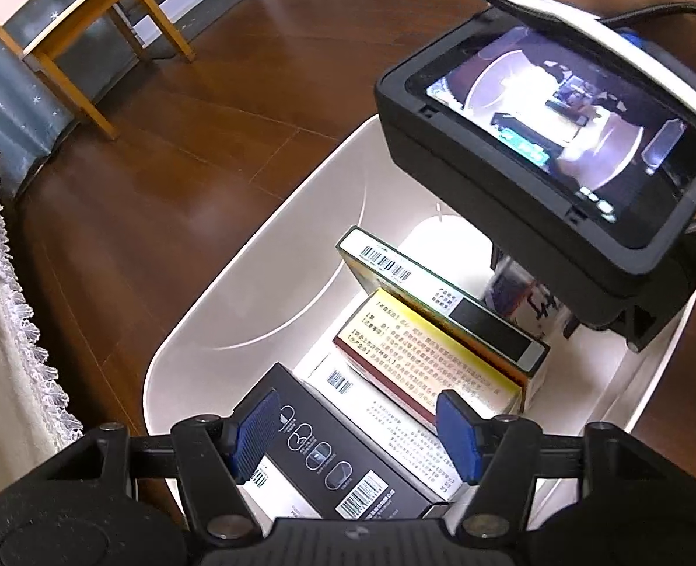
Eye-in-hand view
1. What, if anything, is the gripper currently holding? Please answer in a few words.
Nothing; the fingers are open.
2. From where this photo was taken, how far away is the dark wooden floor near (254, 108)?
about 33.0 inches
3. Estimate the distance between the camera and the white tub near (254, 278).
about 9.7 inches
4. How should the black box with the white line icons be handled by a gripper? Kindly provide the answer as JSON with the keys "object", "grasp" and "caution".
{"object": "black box with white line icons", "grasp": "close the fingers on two opposite sides and lift straight up", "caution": "use moderate force to avoid crushing the box and avoid knocking the neighbouring boxes"}
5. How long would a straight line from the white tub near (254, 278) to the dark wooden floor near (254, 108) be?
about 27.7 inches
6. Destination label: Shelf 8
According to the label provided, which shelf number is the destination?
The destination is shelf 8.
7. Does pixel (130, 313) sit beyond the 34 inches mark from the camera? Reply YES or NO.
NO
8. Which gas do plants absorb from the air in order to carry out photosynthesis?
Plants absorb carbon dioxide from the air for photosynthesis.
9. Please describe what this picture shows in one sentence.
A gripper with blue-padded fingers is positioned over a white plastic tub containing several printed boxes, while a black device with a lit screen appears at the upper right above a wooden floor.
